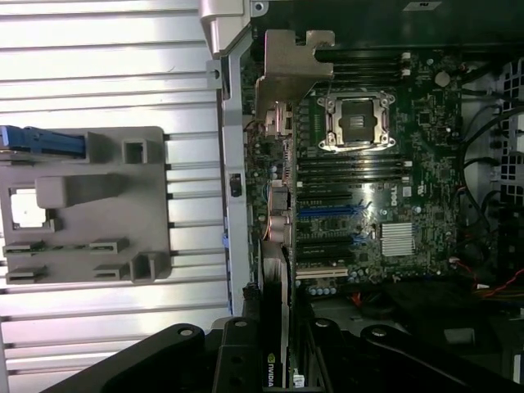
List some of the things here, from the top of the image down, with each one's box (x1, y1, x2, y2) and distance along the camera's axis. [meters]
1. green computer motherboard: [245, 51, 462, 296]; 0.425 m
2. metal bracket: [206, 60, 223, 89]; 0.280 m
3. square silver processor: [317, 92, 395, 152]; 0.418 m
4. metal bracket: [317, 92, 396, 152]; 0.419 m
5. square silver processor: [11, 188, 47, 228]; 0.413 m
6. silver heat sink: [382, 223, 414, 257]; 0.435 m

